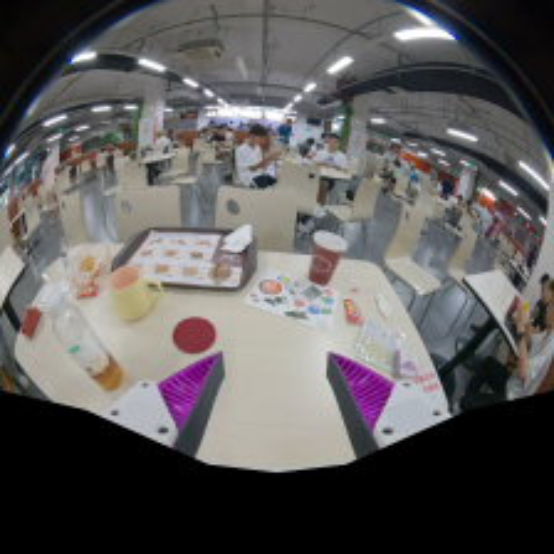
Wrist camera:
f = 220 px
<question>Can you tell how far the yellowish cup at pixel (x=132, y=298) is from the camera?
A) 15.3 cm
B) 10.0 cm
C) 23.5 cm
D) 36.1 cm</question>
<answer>D</answer>
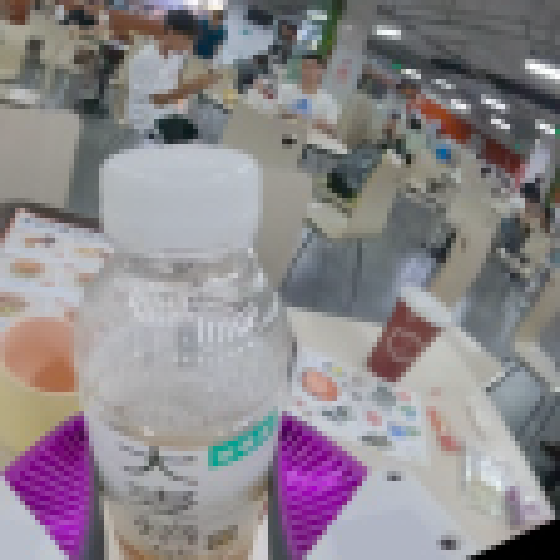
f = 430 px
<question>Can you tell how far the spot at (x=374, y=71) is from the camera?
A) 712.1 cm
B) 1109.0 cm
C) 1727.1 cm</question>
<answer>A</answer>
